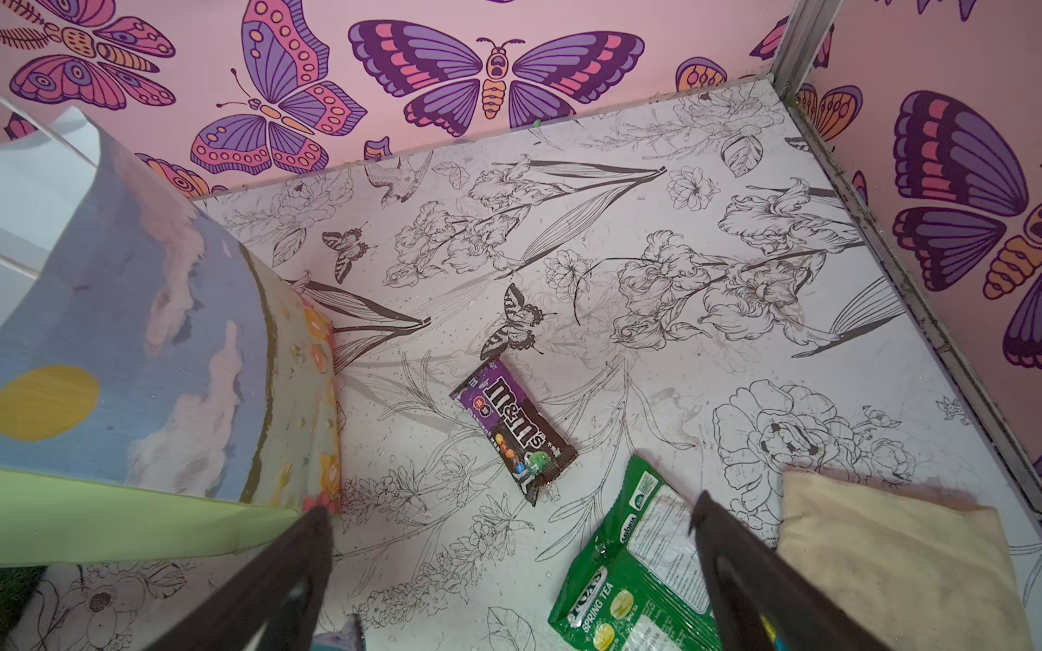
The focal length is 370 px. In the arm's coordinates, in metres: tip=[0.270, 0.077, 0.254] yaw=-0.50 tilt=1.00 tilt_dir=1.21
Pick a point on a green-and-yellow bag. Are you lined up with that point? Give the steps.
Green-and-yellow bag: pixel (636, 575)
Going straight down, the gripper lands at: (576, 540)
Error right in the picture ≈ 0.043 m
Error up in the picture ≈ -0.020 m
Picture right, in the arm's axes = (cos(yaw), sin(yaw)) = (cos(-0.50), sin(-0.50)) = (0.878, -0.479)
Picture up, in the arm's axes = (-sin(yaw), cos(yaw)) = (0.479, 0.878)
Move = error right × picture right + error up × picture up = 0.043 × (0.878, -0.479) + (-0.020) × (0.479, 0.878) = (0.028, -0.038) m
Goal = tip + move = (0.270, 0.077) + (0.028, -0.038) = (0.298, 0.039) m
Length of the move = √(0.028² + (-0.038)²) = 0.047 m
Lined up (within 0.02 m)? 0.047 ≥ 0.02, so no
